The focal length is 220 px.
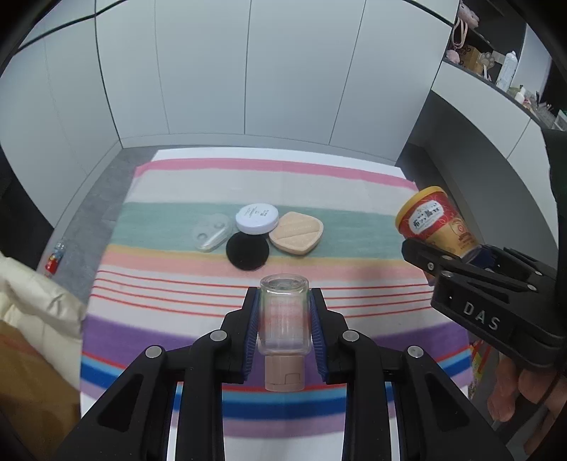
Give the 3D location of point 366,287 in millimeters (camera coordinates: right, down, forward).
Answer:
(108, 61, 261)

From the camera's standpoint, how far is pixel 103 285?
8.39 inches

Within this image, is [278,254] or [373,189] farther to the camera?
[373,189]

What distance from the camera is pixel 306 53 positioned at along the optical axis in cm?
68.5

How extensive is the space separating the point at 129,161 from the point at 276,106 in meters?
0.921

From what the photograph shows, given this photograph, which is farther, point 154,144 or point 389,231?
point 154,144

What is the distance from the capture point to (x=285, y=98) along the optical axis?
894 mm

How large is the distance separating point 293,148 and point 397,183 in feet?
2.820

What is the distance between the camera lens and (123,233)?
26.1cm

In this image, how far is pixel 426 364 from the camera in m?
0.053

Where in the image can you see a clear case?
[210, 232]

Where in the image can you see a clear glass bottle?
(283, 319)

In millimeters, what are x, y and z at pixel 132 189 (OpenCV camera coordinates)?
(-268, -89, 317)

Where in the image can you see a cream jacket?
(35, 301)

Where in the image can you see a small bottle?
(53, 258)

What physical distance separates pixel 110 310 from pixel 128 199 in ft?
0.633

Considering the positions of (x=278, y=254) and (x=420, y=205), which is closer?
(x=420, y=205)

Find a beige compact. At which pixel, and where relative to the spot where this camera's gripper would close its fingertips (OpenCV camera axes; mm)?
(296, 233), offset (18, -42, 140)

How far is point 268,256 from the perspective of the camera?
0.271 metres

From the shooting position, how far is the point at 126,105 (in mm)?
851

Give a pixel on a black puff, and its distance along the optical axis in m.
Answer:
[247,251], 0.262 m

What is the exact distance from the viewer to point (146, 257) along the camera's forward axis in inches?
9.72

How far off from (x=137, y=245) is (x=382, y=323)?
340 mm
